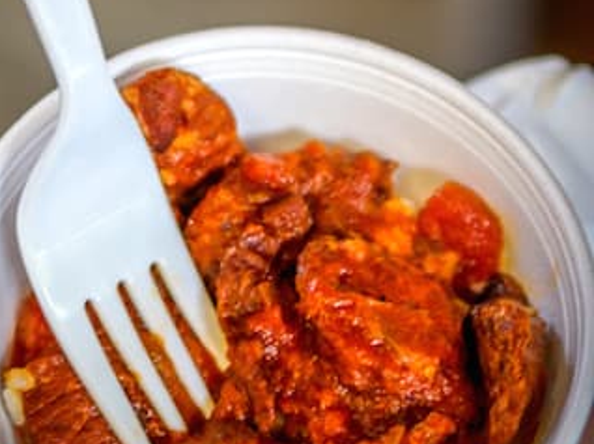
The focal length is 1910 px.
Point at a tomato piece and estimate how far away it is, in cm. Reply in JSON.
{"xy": [464, 230], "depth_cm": 33.5}
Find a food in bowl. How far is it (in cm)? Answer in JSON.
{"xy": [311, 370], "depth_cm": 31.4}
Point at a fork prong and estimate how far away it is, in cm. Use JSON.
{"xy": [103, 383], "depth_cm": 31.0}
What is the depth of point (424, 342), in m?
0.31
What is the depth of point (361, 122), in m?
0.35
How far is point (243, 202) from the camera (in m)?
0.33
